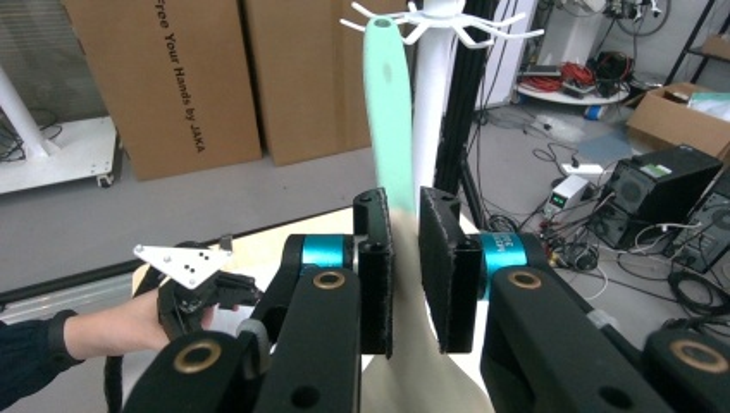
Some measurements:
the spot at [661, 183] distance from the spot at [586, 279] (meters): 0.4
the spot at [445, 209] depth (from camera) (meters): 0.1
the spot at [586, 279] observed depth (meters): 1.5
foreground pick, the spot at [661, 183] vs the spot at [255, 197]: spot at [661, 183]
depth at the spot at [603, 264] (meters): 1.5
the spot at [121, 26] camera distance (meters): 1.4
measured depth of the spot at [717, 228] (meters): 1.4
